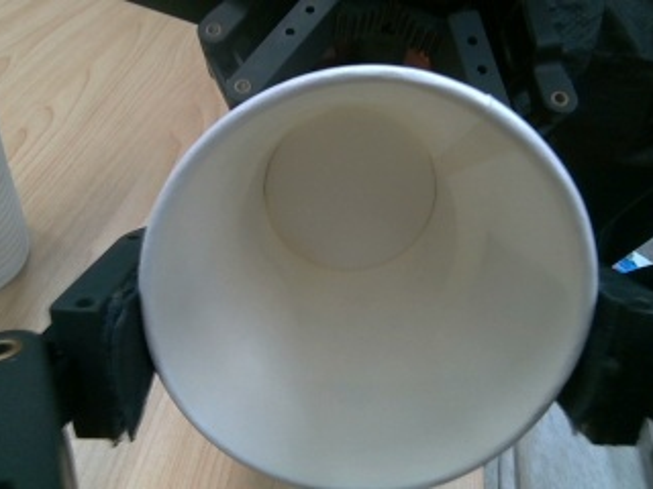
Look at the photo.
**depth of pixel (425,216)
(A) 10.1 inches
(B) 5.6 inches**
(B) 5.6 inches

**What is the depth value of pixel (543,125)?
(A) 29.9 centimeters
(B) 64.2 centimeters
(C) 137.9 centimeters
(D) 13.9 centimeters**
(D) 13.9 centimeters

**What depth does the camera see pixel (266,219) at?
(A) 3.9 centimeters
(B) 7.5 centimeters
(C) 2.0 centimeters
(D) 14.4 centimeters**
(D) 14.4 centimeters

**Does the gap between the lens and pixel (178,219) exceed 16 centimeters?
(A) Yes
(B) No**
(B) No

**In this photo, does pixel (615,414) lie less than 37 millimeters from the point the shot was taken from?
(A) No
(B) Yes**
(A) No

